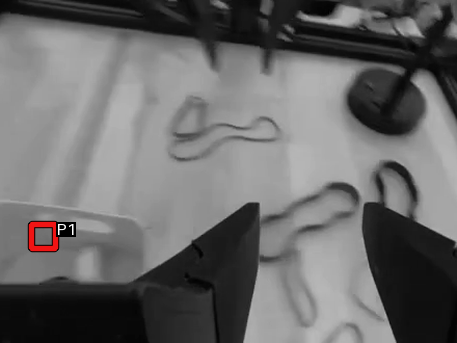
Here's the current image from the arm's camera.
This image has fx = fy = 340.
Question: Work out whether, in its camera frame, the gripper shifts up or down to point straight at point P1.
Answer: Down.

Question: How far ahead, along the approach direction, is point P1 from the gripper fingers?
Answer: 15.6 cm.

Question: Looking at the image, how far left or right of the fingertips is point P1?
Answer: Left 21.7 cm.

